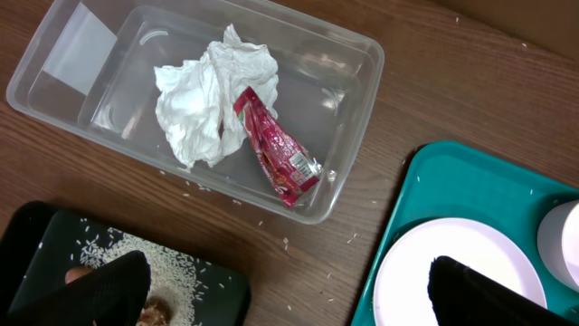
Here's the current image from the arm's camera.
Prompt: camera to the spot at pixel [228, 163] distance pls
[meters] Tell me briefly.
Response: 0.361 m, roughly.

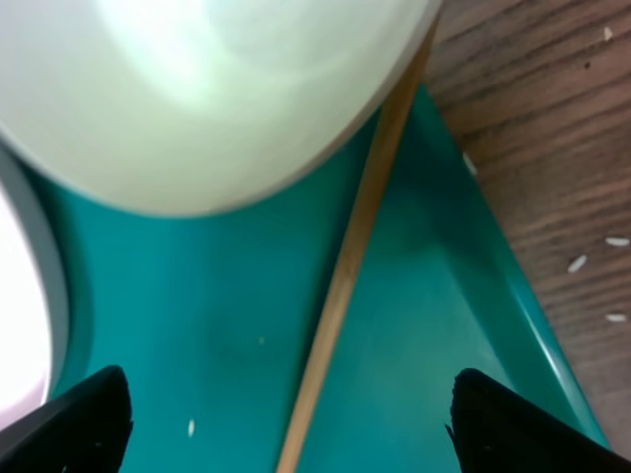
Prompt: camera to the spot at pixel [594, 296] distance pls
[meters] Tell me briefly.
Response: 0.130 m, roughly.

